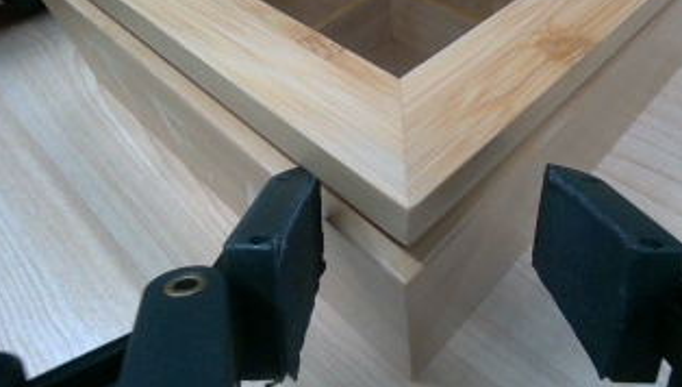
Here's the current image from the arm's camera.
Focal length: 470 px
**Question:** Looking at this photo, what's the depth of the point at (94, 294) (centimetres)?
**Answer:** 19.2 cm.

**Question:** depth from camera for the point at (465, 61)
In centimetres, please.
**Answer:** 9.2 cm.

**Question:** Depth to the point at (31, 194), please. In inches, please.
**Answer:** 8.9 in.

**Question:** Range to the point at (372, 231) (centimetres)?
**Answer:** 8.9 cm.

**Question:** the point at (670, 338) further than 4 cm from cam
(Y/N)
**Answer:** Y.

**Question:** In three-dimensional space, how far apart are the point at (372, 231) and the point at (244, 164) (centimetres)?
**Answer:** 4.7 cm.

